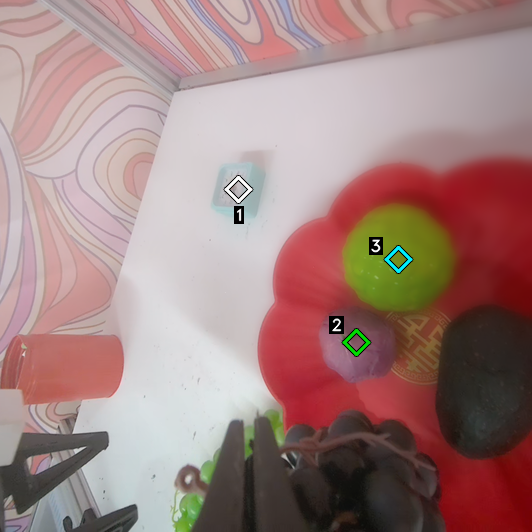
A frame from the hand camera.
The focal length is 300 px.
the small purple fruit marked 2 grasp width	6 cm
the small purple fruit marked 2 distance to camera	23 cm
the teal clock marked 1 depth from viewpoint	39 cm
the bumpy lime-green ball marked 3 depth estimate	21 cm
